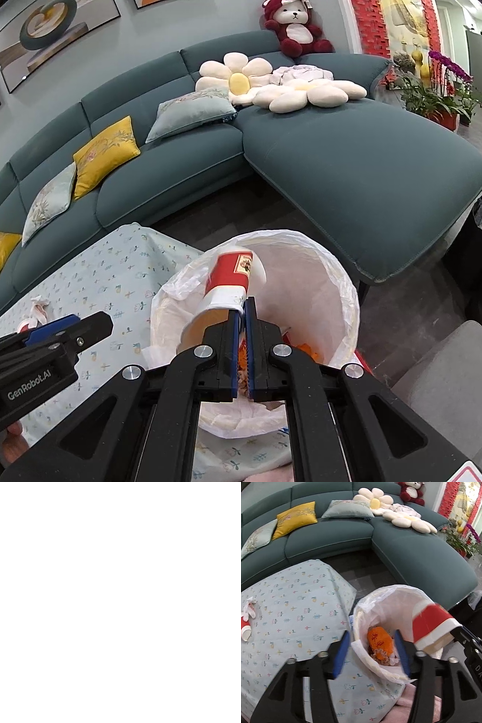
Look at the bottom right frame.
Measured from the camera, the orange wrapper at (380,641) is 39 centimetres away.
Between the point at (281,550) and the brown scrunchie at (380,657), the object deeper in the scene is the point at (281,550).
From where the picture was taken, the white liner at (390,591) is about 31 centimetres away.
The distance from the camera to the point at (402,528) exceeds that to the pale flowered cloth at (287,602) by 40 centimetres.
Of the point at (331,555) and the point at (290,656), the one with the larger depth is the point at (331,555).
The z-distance from the camera to the point at (397,673) is 21 centimetres.
